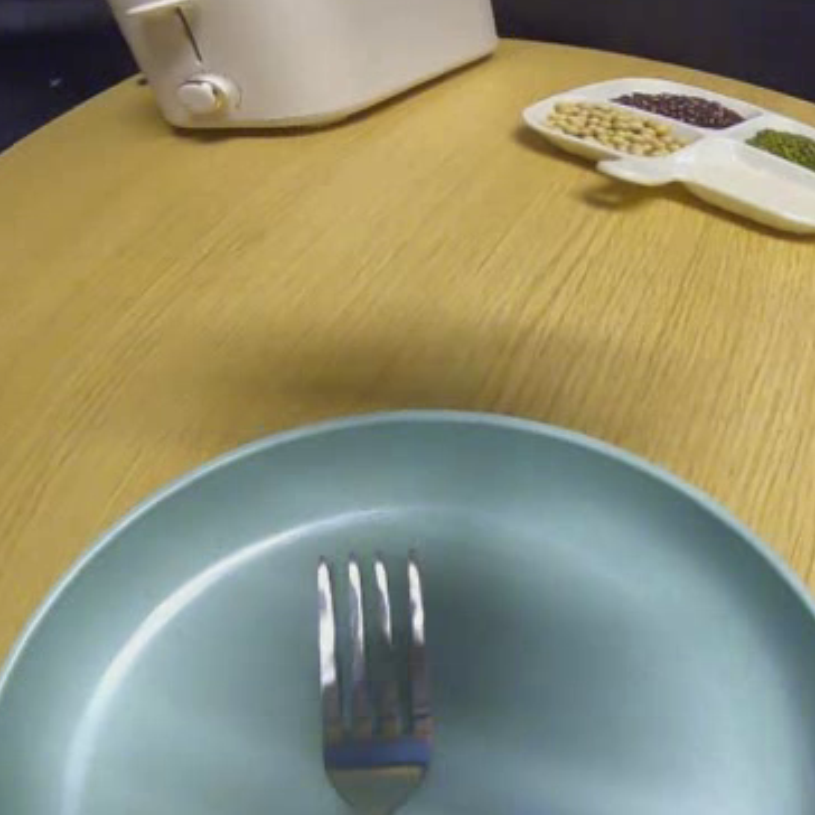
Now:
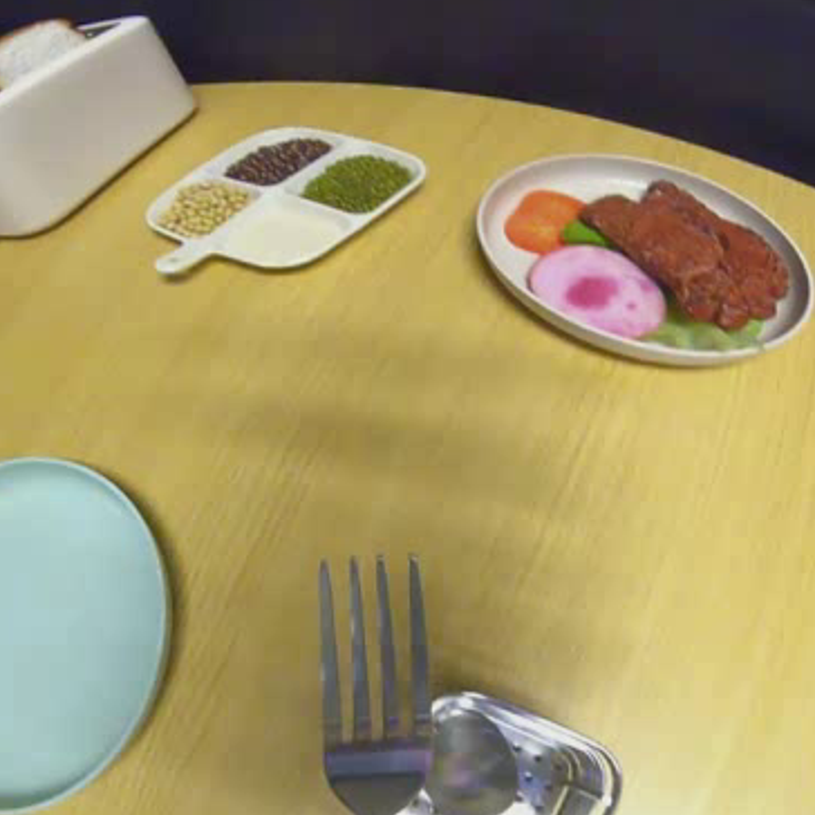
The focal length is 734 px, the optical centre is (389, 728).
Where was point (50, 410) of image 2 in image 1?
[427, 352]
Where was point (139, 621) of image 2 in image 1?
out of view
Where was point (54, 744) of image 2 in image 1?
out of view
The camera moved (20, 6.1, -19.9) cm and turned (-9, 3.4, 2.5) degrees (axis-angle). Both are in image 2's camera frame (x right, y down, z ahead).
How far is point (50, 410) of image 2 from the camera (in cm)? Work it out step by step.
Same point in image 1: (427, 352)
Lens distortion: too large to triangulate
Depth ≈ 37.3 cm
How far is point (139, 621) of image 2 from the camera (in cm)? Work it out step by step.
Same point in image 1: out of view, so can't triangulate
Depth ≈ 35.2 cm
